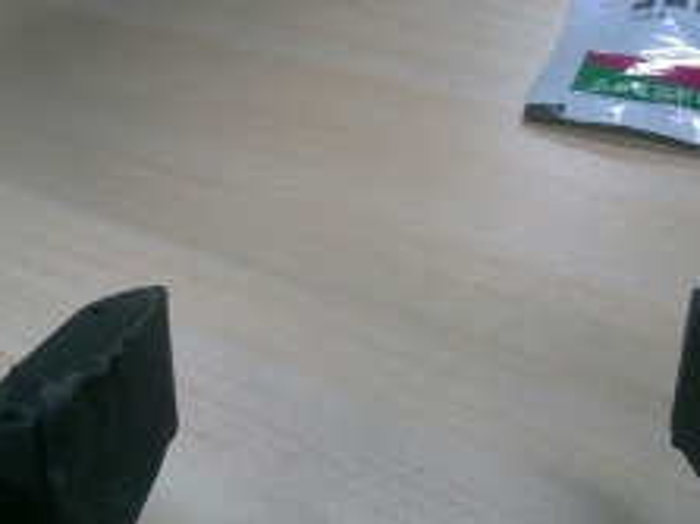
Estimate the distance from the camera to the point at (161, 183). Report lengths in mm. 172 mm
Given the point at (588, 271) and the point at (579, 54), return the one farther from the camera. the point at (579, 54)
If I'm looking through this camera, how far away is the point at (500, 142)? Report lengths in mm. 176 mm
